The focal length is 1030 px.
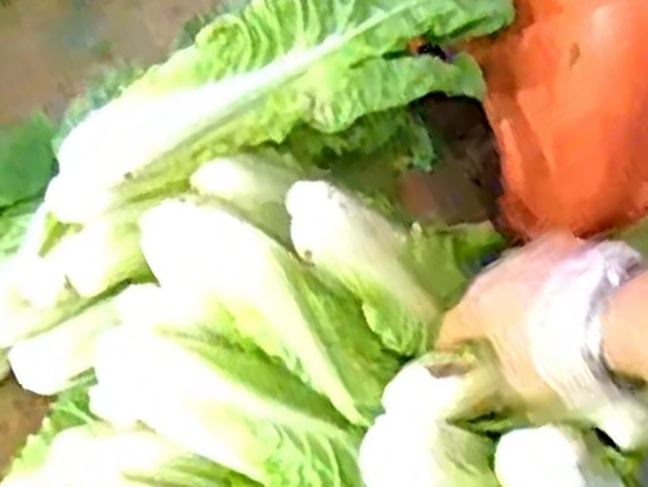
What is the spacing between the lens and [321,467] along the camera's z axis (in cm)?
52.5

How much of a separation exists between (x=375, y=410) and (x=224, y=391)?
0.260ft

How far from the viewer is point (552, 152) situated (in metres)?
0.668

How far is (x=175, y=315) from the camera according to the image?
0.550 metres

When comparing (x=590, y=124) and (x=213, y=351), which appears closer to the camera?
(x=213, y=351)

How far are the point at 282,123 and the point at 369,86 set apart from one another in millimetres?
51

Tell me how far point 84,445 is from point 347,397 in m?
0.151

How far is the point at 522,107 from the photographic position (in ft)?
2.195

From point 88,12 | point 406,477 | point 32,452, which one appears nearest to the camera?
point 406,477

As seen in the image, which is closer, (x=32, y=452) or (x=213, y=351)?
(x=213, y=351)

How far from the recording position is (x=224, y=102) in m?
0.548

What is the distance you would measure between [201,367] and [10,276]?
15.0 centimetres

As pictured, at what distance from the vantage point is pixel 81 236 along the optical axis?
0.599 m

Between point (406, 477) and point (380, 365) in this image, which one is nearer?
point (406, 477)

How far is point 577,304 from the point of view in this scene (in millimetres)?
446

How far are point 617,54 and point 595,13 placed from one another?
31mm

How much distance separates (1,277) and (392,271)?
247mm

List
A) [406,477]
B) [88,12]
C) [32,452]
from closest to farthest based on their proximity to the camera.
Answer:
[406,477], [32,452], [88,12]

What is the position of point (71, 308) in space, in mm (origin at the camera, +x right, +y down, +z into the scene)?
(-149, 39, 616)

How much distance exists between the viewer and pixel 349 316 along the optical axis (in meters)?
0.524

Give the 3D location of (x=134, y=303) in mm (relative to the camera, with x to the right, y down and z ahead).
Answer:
(-101, 32, 558)

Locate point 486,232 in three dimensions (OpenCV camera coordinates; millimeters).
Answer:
(99, -7, 623)

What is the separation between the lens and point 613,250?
477 mm
